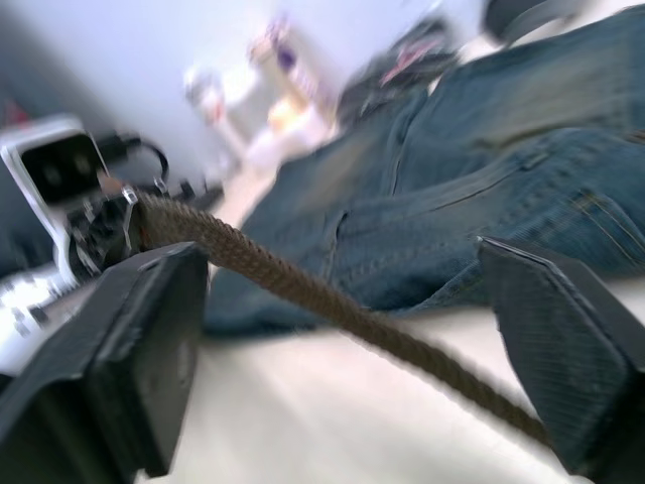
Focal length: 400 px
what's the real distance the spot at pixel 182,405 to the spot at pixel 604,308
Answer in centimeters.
7.6 centimeters

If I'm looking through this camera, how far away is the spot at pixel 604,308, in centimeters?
6.4 centimeters

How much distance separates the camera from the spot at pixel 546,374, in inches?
2.9 inches

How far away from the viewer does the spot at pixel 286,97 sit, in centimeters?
73.4 centimeters

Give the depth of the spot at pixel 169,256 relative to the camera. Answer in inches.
3.1 inches

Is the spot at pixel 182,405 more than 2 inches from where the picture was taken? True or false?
true

